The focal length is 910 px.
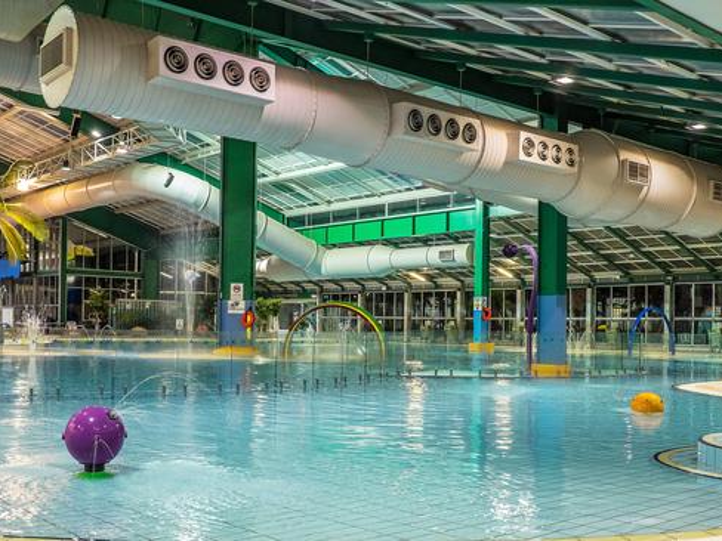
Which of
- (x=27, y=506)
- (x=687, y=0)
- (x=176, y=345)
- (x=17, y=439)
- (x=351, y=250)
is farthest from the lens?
(x=351, y=250)

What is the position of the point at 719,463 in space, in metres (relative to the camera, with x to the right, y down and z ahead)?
(3.41, 1.84, 8.72)

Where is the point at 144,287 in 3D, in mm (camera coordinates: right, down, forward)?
(-13992, 1097, 58070)

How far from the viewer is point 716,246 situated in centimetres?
3745

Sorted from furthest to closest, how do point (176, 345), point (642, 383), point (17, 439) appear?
point (176, 345) → point (642, 383) → point (17, 439)

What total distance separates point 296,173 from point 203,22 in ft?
63.3

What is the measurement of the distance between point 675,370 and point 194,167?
80.2 feet

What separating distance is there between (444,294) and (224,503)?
1743 inches

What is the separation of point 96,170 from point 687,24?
3683cm

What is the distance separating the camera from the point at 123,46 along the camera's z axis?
37.8 ft

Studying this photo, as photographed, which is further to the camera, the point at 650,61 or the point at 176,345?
the point at 176,345

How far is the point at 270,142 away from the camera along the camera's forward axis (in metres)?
13.8

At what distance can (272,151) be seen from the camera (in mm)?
36602

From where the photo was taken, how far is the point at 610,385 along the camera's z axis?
1947cm

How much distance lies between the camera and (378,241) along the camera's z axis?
4357 cm

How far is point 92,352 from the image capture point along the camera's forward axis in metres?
28.8

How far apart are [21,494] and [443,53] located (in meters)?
12.6

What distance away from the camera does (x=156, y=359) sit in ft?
80.7

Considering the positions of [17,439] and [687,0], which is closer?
[687,0]

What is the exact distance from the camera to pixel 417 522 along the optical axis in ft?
20.3

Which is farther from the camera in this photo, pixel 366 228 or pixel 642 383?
pixel 366 228

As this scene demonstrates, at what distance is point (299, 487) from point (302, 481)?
27 centimetres

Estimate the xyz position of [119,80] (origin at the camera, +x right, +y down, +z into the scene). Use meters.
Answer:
(-3.11, -2.45, 11.57)
